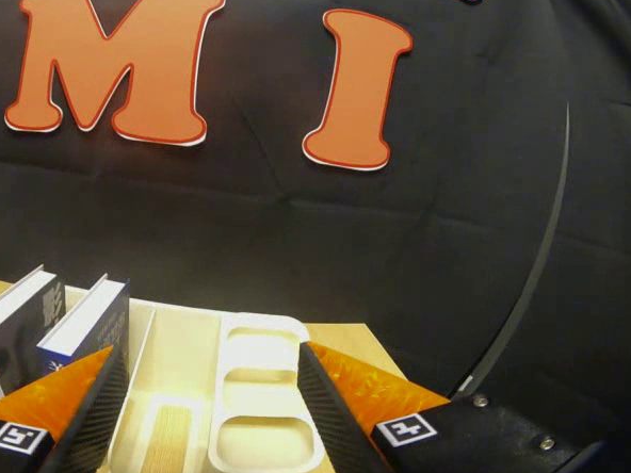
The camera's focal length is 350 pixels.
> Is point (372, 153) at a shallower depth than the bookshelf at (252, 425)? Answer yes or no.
No.
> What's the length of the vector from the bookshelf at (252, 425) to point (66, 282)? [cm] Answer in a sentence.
The direct distance between the bookshelf at (252, 425) and point (66, 282) works out to 54.4 cm.
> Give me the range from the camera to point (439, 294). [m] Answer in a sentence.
In camera coordinates, point (439, 294) has a depth of 0.739 m.
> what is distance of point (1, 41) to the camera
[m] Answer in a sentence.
Point (1, 41) sits 0.292 m from the camera.
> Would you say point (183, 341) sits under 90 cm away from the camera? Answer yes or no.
Yes.
